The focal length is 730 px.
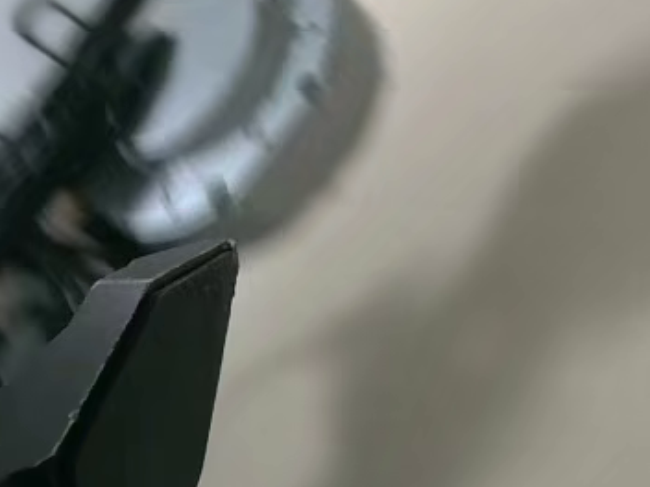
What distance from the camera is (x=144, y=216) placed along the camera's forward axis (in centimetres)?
18.9

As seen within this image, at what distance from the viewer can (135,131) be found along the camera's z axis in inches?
7.53

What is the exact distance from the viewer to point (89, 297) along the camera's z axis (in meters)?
0.08

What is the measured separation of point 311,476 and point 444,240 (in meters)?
0.10

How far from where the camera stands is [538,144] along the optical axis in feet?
0.92

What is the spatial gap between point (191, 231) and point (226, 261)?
82 mm

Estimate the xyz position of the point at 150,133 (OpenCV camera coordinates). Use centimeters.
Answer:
(-4.4, -2.8, 18.7)

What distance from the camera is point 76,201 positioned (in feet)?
0.66

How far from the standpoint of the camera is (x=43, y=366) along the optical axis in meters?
0.07

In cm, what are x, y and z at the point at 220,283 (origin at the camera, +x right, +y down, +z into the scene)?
(-1.4, 0.5, 10.1)

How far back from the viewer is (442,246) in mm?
297

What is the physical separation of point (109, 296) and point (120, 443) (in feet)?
0.06

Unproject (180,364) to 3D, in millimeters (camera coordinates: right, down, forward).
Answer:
(-16, 13, 84)

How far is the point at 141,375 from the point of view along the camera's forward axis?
2.90 inches

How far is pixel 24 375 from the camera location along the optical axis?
0.235ft
